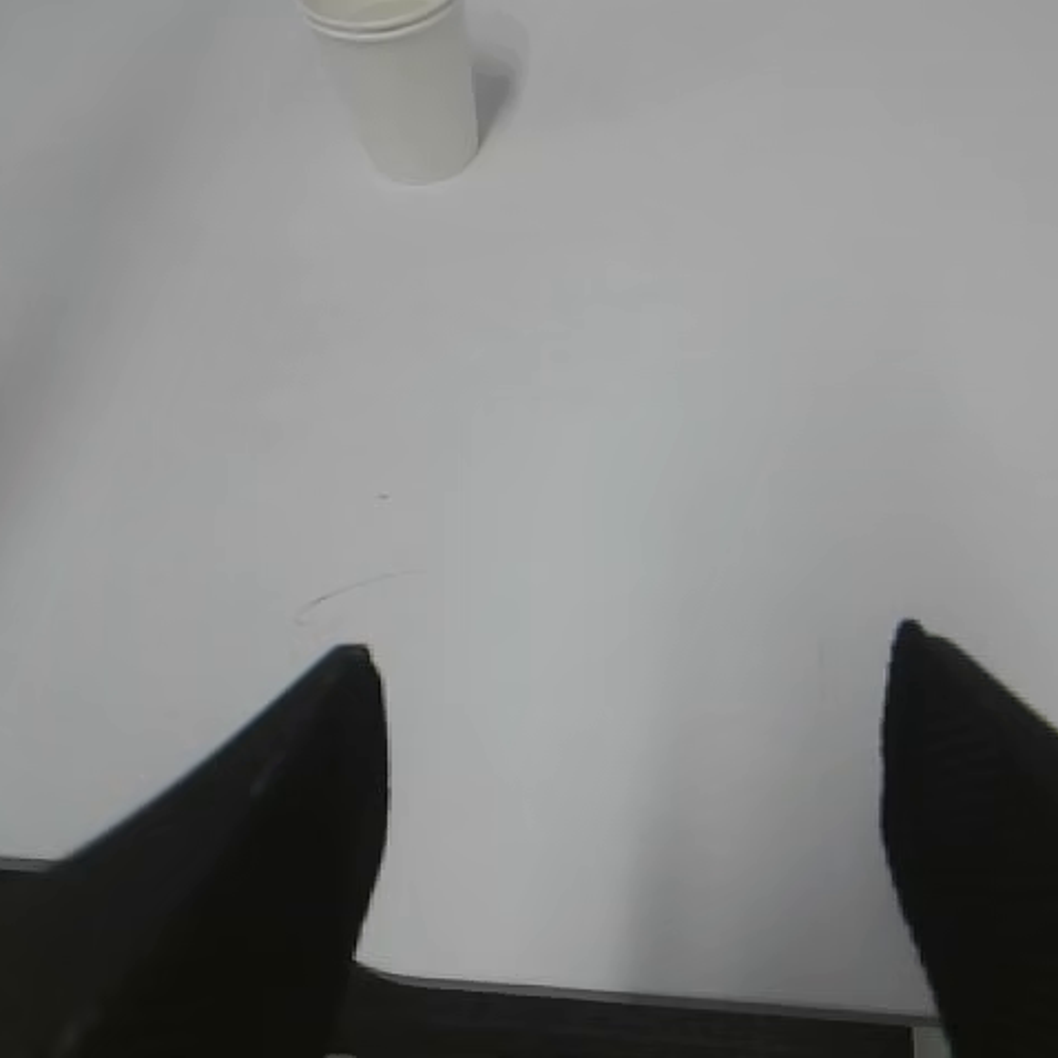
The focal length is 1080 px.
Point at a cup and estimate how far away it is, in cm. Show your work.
Position in the image: (397, 49)
Opposite edges: (340, 92), (472, 76)
Span in pixels = √((472 - 340)² + (92 - 76)²) = 133 px
True span ≈ 5.8 cm
Depth = focal length × true span / span in pixels = 1080 × 5.8 / 133 = 47.1 cm
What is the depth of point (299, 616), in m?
0.398
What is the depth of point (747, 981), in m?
0.321
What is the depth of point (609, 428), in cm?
43.7
